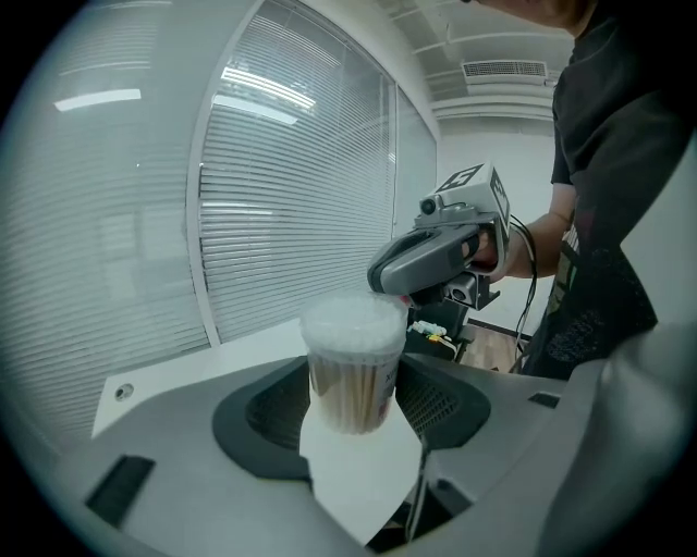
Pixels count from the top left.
Operator: Pixel 426,174 — depth in millimeters? Just the number.
Robot: 1391
Operator: Is the distance from the camera to pixel 451,251 greater than the distance to pixel 340,287? True or false?
Robot: false
Operator: How far is pixel 200,311 located from pixel 210,298 in millimeters? Just the number.
Robot: 50
Operator: Would pixel 210,298 be more than 300 millimetres from the camera in this shot? True or false?
Robot: true
Operator: How far off is pixel 200,311 from whoever took this picture in millimeters? Just the number.
Robot: 378
Operator: Find the distance between pixel 479,270 and the camera. [millimeters] Just the number.
Robot: 143
